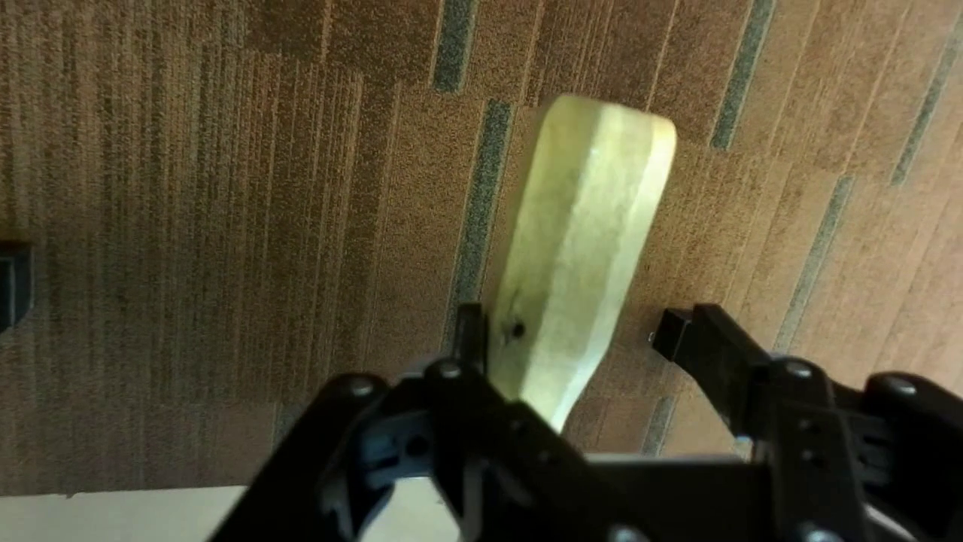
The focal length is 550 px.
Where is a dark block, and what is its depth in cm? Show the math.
Pixel: (13, 284)
Opposite edges: (16, 240), (16, 324)
Size in the image = 324 − 240 = 84 px
True size ≈ 11.8 cm
Depth = focal length × true size / size in the image = 550 × 11.8 / 84 = 77.3 cm
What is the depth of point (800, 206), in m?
1.33
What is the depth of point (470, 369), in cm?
12.4
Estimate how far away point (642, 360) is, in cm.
132.1
